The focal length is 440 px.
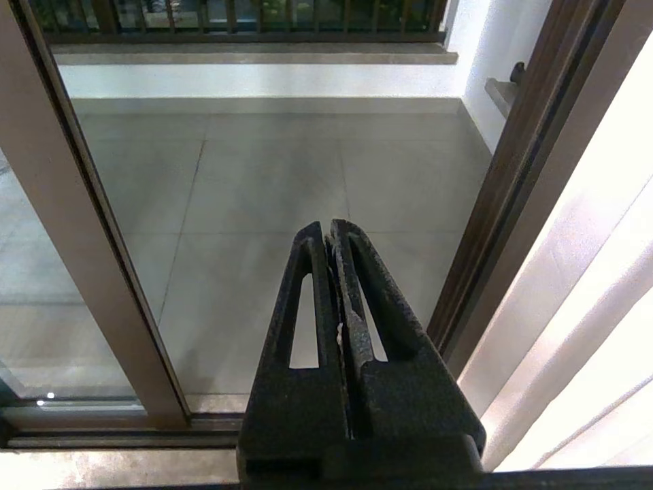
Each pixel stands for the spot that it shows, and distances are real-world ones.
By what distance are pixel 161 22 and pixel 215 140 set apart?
58.9cm

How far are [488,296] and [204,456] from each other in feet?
2.339

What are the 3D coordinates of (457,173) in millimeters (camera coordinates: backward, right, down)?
(-1725, 498, -275)

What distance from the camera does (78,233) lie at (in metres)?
0.564

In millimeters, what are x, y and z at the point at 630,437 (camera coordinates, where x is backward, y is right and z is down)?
(-456, 304, 193)

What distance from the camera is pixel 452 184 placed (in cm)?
167.9

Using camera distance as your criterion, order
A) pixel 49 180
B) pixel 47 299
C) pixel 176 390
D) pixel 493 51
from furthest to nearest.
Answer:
pixel 493 51
pixel 176 390
pixel 47 299
pixel 49 180

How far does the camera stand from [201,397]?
41.99 inches

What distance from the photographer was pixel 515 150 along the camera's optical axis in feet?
1.708

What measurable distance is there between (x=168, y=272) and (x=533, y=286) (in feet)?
3.562

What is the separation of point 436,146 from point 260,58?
0.835 m

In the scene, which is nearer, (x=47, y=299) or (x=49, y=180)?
(x=49, y=180)

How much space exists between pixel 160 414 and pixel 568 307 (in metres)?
0.847

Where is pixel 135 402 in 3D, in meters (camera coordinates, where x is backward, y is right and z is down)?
(-0.991, -0.452, 0.372)

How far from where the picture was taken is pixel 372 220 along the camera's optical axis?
1.530 metres

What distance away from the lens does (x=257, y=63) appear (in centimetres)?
187.5

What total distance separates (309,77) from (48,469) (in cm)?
170.6

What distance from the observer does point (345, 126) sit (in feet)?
6.296

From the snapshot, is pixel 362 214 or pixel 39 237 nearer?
pixel 39 237

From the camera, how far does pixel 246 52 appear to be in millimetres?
1840

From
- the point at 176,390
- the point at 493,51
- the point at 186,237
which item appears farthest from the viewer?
the point at 493,51

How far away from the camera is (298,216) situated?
1530mm
